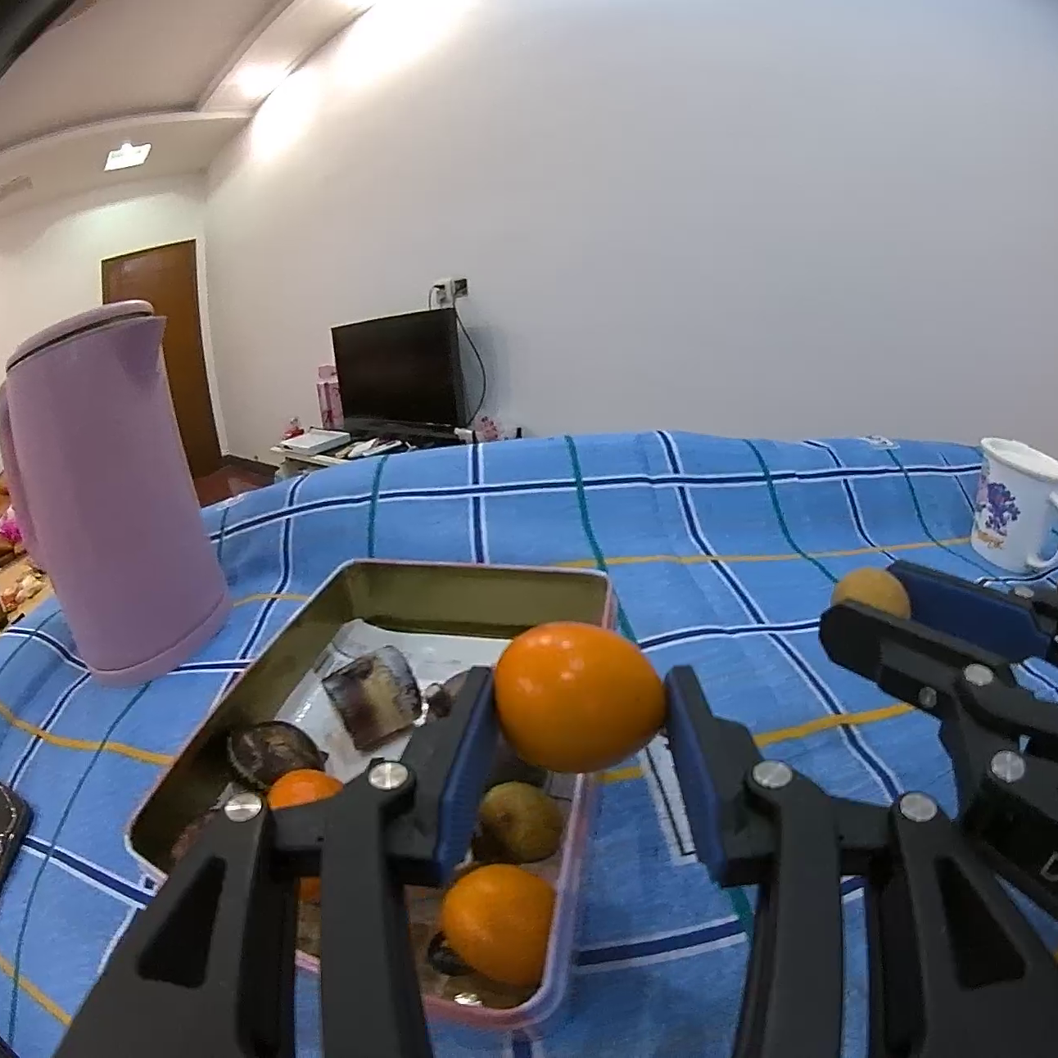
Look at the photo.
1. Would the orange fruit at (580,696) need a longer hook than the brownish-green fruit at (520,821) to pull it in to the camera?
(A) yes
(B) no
(B) no
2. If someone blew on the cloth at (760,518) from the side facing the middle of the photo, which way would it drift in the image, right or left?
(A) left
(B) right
(B) right
